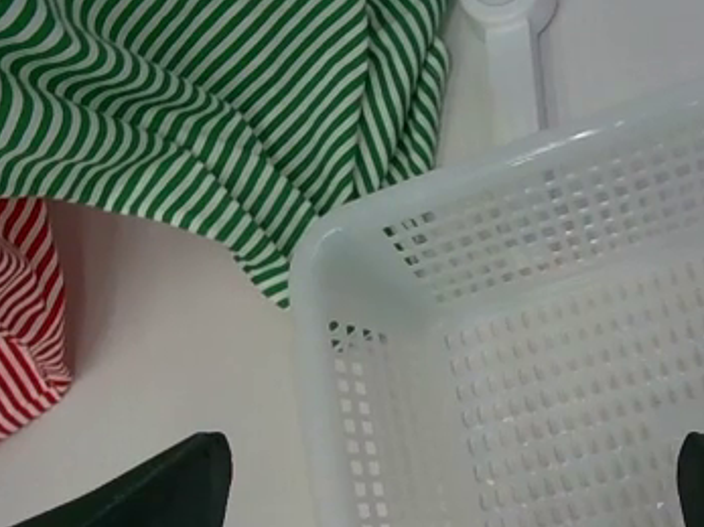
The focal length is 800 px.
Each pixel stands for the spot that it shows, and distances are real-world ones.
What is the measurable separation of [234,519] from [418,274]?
0.197m

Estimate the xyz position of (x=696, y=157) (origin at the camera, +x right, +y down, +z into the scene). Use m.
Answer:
(0.167, -0.052, 0.373)

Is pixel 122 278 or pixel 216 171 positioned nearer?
pixel 216 171

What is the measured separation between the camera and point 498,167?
37.8 cm

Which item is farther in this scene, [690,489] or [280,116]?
[280,116]

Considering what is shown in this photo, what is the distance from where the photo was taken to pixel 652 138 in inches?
14.32

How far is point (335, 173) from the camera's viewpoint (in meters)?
0.491

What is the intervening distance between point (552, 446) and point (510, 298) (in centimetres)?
8.9

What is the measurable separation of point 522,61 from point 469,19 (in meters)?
0.054

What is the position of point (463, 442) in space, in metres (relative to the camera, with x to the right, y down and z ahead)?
(0.064, 0.102, 0.443)

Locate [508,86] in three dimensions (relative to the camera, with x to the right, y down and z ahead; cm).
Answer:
(9.6, -10.7, 48.8)

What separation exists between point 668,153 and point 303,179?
8.69 inches

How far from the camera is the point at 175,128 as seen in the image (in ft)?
1.485

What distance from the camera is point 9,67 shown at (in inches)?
15.34

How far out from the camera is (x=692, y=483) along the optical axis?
5.21 inches

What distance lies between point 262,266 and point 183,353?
0.125 m

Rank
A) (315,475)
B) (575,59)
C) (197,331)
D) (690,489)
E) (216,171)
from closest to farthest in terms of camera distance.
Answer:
(690,489), (315,475), (216,171), (575,59), (197,331)

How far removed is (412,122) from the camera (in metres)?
0.515

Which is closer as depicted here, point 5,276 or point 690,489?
point 690,489

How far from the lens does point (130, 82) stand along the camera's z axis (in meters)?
0.417

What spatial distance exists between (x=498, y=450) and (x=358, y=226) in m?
0.151

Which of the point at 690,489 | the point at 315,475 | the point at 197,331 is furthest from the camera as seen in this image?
the point at 197,331

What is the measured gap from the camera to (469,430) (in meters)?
0.445
